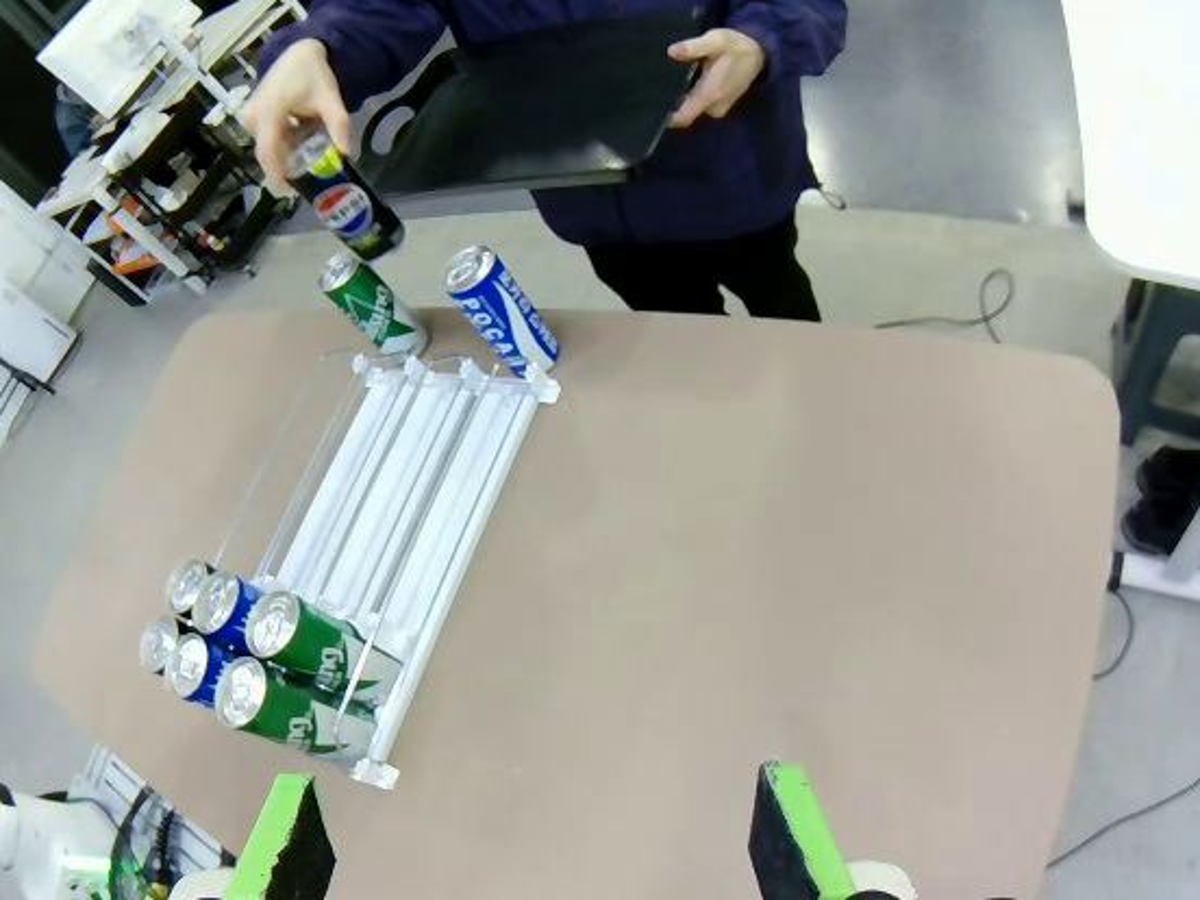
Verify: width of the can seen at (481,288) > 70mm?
no
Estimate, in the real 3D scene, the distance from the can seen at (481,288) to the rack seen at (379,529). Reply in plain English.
Measured point to point, the can seen at (481,288) and the rack seen at (379,529) are 24.2cm apart.
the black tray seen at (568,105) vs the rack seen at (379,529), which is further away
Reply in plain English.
Between the black tray seen at (568,105) and the rack seen at (379,529), the greater distance from the camera belongs to the rack.
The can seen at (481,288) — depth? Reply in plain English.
From where the picture was taken, the can seen at (481,288) is about 62.4cm away.
